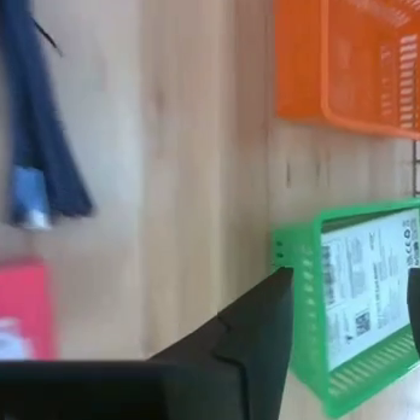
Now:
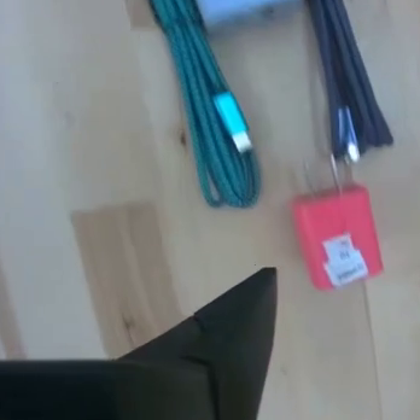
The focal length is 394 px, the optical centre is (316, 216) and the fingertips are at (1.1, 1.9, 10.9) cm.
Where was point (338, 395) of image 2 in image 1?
out of view
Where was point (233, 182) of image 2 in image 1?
out of view
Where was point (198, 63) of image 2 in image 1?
out of view
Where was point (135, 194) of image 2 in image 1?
out of view
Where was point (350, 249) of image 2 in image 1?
[9, 337]
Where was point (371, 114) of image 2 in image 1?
[65, 179]
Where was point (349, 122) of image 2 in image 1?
[38, 186]
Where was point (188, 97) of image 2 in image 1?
out of view
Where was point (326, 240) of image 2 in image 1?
out of view
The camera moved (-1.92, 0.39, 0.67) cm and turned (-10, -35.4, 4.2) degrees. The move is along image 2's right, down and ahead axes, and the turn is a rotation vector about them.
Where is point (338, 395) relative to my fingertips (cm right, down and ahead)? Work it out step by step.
In image 1: out of view, so can't triangulate
Estimated depth: about 21.3 cm
Right of the camera = (x - centre x) * depth / focal length = (338 - 316) * 21.3 / 394 = 1.2 cm
Down from the camera = (y - centre y) * depth / focal length = (395 - 216) * 21.3 / 394 = 9.7 cm
From the fingertips = (right, down, depth) - fingertips = (1.2, 9.7, 21.3) - (1.1, 1.9, 10.9) = (0.1, 7.8, 10.4) cm
Would closing now pinch that exact spot? no
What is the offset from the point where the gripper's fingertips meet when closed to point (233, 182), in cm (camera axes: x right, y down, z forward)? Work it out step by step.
In image 1: out of view, so can't triangulate
Estimated depth: about 17.6 cm
Right of the camera = (x - centre x) * depth / focal length = (233 - 316) * 17.6 / 394 = -3.7 cm
Down from the camera = (y - centre y) * depth / focal length = (182 - 216) * 17.6 / 394 = -1.5 cm
From the fingertips = (right, down, depth) - fingertips = (-3.7, -1.5, 17.6) - (1.1, 1.9, 10.9) = (-4.8, -3.4, 6.7) cm
Would closing now pinch that exact spot? no
